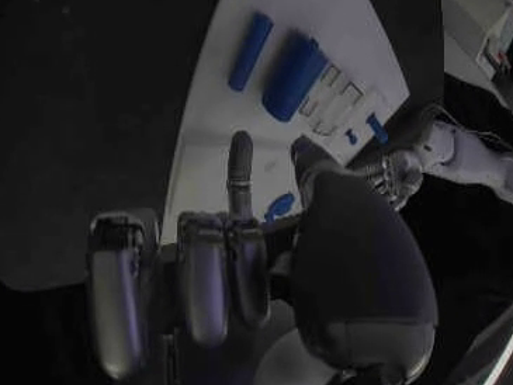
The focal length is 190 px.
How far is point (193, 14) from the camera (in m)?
0.10
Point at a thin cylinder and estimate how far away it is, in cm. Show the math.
Position in the image: (248, 51)
Opposite edges: (232, 87), (265, 16)
Apparent span = sqrt((265 - 232)**2 + (87 - 16)**2) = 78 px
Real span ~ 5.0 cm
Distance = focal length * real span / apparent span = 190 * 5.0 / 78 = 12.2 cm
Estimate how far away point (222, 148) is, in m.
0.18
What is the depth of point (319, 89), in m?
0.18
